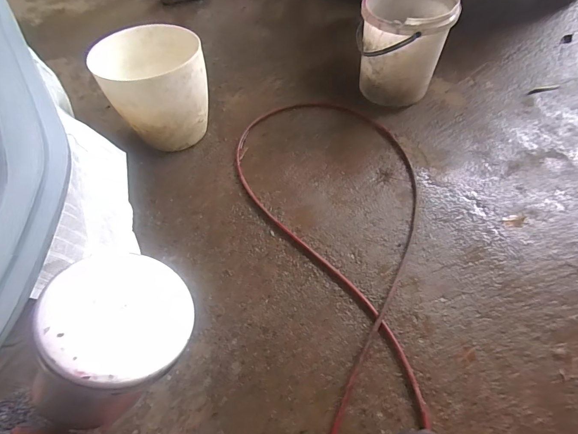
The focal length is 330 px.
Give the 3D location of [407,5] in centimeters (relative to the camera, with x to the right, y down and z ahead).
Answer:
(39.5, -70.2, 109.5)

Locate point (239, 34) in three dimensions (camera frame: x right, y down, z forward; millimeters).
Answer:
(-235, -869, 1592)

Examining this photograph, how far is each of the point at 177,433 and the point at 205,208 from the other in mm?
581

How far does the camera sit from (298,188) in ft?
3.403

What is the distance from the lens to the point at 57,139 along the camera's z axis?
1.493 ft

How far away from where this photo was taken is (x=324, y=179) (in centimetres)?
105.0

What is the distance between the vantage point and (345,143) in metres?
1.133

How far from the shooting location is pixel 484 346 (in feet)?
2.429

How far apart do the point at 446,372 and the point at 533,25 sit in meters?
1.601

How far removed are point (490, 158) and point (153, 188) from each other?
42.24 inches

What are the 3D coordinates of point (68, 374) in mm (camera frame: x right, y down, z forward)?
(-101, 73, 156)

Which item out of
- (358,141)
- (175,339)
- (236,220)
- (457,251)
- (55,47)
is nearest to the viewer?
(175,339)

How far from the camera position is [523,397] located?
68.4 cm

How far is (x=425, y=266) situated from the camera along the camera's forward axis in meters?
0.860

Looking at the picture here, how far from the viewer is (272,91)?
1.313 m

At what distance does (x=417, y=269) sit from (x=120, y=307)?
0.802 m

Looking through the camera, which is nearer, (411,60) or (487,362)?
(487,362)

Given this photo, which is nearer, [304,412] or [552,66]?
[304,412]

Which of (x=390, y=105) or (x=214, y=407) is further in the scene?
(x=390, y=105)

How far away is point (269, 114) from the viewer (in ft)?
4.069

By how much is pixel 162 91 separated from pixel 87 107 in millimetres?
554

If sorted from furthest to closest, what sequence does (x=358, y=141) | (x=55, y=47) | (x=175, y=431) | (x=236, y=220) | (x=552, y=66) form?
(x=55, y=47) → (x=552, y=66) → (x=358, y=141) → (x=236, y=220) → (x=175, y=431)

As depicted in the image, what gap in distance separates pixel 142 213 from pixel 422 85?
101.4cm
